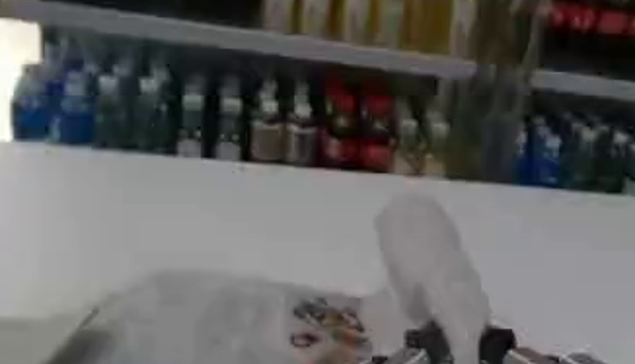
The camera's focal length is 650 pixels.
1. How much deeper does pixel x=606, y=32 sit in the image than pixel x=86, y=191? Roughly is fine.
about 809 mm
2. Guess how far pixel x=242, y=71 is from the lens. Roughly is fine.
about 1501 mm
3. How do pixel x=92, y=267 and pixel x=156, y=182 compare, which is closer to the camera?
pixel x=92, y=267
4. How far from pixel x=242, y=71 is pixel x=156, y=182? Roughly is fine.
about 1033 mm
5. In terms of depth, which comes first from the camera: pixel x=172, y=47 or pixel x=176, y=160?
pixel x=176, y=160
6. If you measured straight from pixel x=606, y=32 to pixel x=92, y=267 with a ruler, what would you get? Roughly is fine.
about 1215 mm
